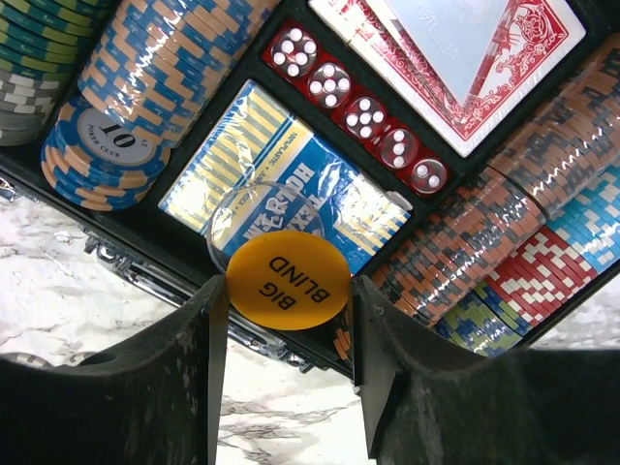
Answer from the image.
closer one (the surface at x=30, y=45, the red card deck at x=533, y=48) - the surface at x=30, y=45
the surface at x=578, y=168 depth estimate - 14.9 cm
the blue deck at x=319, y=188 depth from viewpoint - 16.2 cm
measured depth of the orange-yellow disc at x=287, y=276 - 14.4 cm
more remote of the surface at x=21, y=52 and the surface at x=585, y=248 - the surface at x=585, y=248
